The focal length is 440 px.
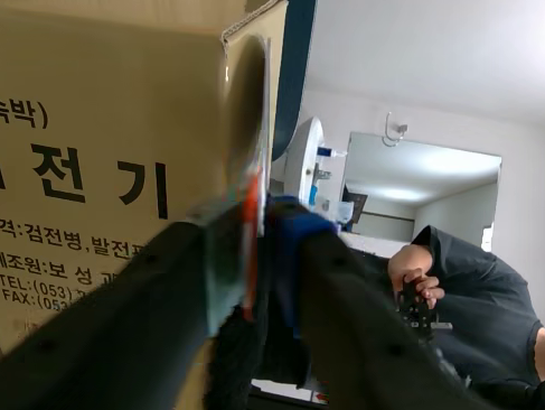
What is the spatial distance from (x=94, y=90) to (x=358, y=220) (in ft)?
9.830

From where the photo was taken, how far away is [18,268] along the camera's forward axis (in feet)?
0.561

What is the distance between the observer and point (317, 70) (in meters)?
2.438

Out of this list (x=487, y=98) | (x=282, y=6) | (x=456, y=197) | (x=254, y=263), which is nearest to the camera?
(x=254, y=263)

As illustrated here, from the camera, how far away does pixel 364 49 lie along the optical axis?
82.92 inches

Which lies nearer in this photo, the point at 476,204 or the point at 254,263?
the point at 254,263

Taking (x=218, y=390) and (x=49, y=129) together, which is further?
(x=218, y=390)

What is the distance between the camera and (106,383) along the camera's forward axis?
0.063m

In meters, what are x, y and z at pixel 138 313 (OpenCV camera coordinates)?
(-0.021, 0.017, 0.069)

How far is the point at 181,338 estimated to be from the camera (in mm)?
84

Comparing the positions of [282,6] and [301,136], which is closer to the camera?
[282,6]

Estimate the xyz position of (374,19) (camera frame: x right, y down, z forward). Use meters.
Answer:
(0.434, -0.790, 1.827)

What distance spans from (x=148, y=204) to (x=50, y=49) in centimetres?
5.1

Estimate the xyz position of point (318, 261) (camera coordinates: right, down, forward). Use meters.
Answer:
(0.009, 0.010, 0.081)

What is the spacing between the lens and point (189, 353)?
3.52 inches

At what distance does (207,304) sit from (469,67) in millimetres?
2255

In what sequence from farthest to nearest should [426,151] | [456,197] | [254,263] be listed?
[456,197] > [426,151] > [254,263]

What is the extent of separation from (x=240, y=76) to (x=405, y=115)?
2.676m

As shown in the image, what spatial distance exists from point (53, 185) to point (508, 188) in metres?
2.765

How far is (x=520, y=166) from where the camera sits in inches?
97.57

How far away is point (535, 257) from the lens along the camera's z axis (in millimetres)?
2442

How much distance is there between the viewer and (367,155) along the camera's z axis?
2.817 meters

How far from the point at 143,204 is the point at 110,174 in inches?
0.54
